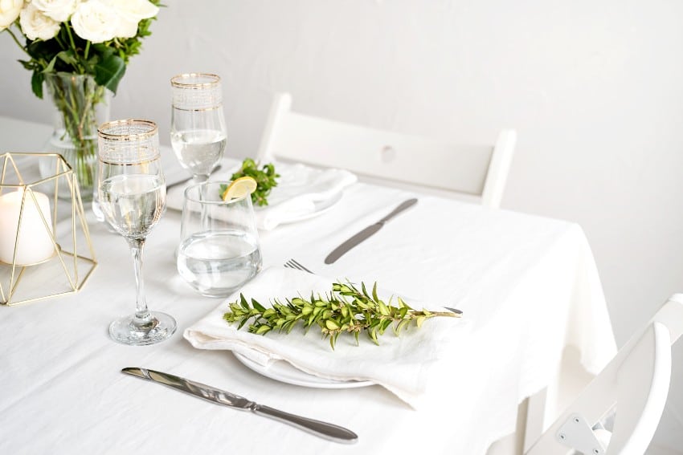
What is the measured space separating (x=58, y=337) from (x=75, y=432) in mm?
181

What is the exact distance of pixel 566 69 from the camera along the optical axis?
1.80m

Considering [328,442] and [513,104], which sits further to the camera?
[513,104]

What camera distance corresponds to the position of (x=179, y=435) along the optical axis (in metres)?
0.63

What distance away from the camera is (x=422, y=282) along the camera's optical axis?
0.92m

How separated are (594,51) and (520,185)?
399 mm

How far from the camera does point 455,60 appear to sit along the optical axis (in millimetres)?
1933

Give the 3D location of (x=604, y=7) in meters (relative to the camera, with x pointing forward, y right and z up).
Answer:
(1.71, 0.63, 0.53)

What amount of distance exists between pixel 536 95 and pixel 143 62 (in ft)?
4.45

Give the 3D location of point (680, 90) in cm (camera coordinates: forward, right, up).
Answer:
(169, 80, 32)

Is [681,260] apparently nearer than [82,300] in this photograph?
No

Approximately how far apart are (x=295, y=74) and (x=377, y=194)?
1.07m

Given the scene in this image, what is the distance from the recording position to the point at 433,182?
4.60ft

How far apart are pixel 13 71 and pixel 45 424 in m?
2.39

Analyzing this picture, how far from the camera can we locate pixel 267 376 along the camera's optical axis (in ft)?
2.28

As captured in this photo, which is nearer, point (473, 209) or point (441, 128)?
point (473, 209)

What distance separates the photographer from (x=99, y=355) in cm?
75

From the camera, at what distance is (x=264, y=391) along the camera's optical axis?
0.69m

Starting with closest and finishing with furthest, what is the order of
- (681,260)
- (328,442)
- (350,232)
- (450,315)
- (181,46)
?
(328,442)
(450,315)
(350,232)
(681,260)
(181,46)

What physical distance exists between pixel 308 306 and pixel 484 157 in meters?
0.72

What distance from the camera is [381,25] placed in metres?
2.01

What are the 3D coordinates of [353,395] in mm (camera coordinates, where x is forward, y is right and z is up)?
(682, 11, -160)

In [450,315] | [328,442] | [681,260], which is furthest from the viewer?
[681,260]
